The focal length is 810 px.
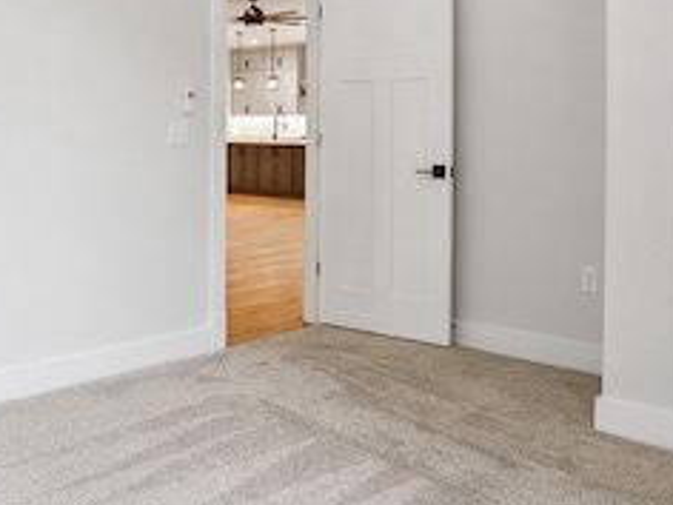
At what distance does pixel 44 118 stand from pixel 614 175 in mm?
2416

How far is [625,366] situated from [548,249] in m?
1.04

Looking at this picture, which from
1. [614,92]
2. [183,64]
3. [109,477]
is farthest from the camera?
[183,64]

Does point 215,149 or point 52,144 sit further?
point 215,149

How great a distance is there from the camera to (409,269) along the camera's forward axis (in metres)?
4.74

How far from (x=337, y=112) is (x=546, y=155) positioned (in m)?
1.19

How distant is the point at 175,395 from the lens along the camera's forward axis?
3646mm

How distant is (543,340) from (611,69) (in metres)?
1.62

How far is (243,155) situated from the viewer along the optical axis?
12.7 meters

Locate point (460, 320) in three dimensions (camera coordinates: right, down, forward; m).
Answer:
(0.64, 0.34, 4.78)

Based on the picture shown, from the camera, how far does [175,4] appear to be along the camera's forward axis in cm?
395

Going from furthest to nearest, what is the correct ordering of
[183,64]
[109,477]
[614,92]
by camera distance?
[183,64] > [614,92] > [109,477]

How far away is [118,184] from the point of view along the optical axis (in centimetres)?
384

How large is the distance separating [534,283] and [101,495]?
265 cm

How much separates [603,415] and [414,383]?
0.80 m

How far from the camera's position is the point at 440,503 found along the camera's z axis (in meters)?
2.80

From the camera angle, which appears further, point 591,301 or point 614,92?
point 591,301

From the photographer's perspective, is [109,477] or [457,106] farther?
[457,106]

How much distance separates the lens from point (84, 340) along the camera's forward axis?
3778mm

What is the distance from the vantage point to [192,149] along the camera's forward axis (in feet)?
13.8

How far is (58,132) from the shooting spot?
138 inches

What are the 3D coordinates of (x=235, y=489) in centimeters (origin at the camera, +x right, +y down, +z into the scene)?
(-35, 75, 277)

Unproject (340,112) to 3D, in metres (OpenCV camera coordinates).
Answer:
(0.01, -0.85, 4.85)
